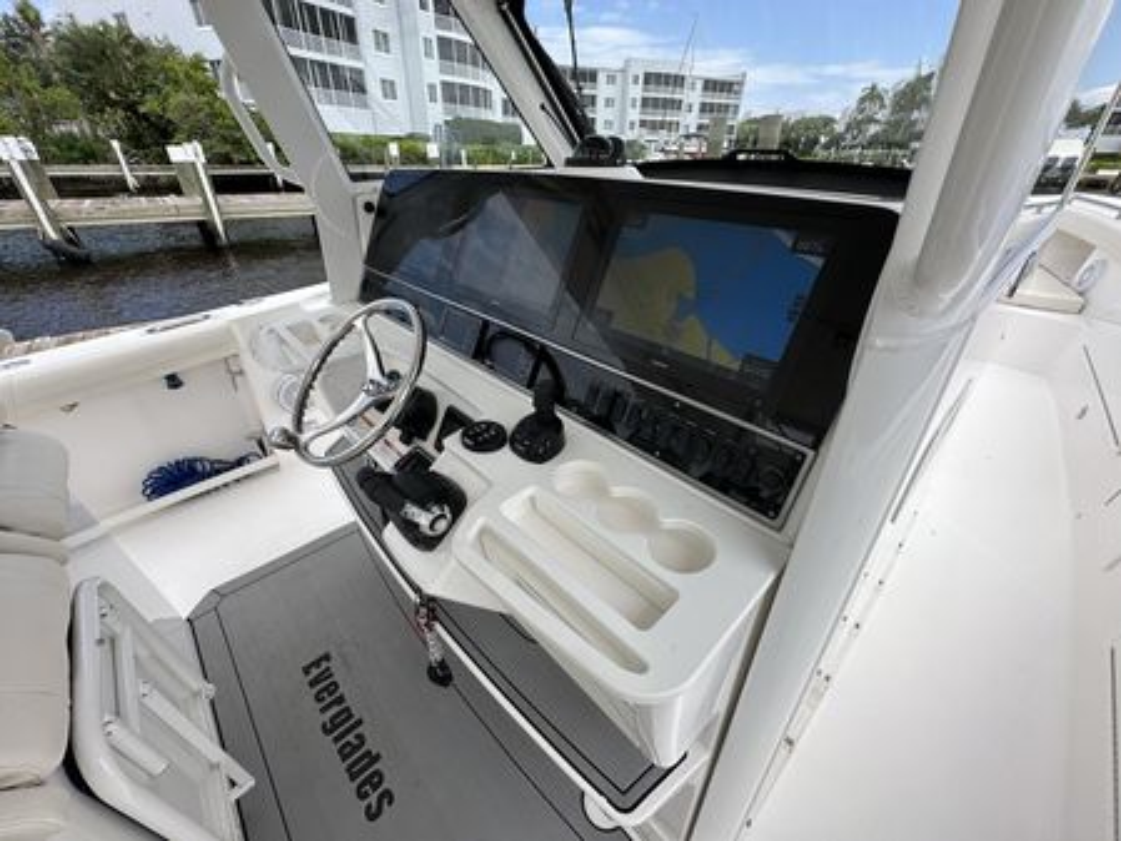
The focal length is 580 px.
spatial distance the joystick control seen at <540, 427> to the electronics panel seen at <647, 305> - 304 mm
the joystick control seen at <540, 427> range from camera - 1048 mm
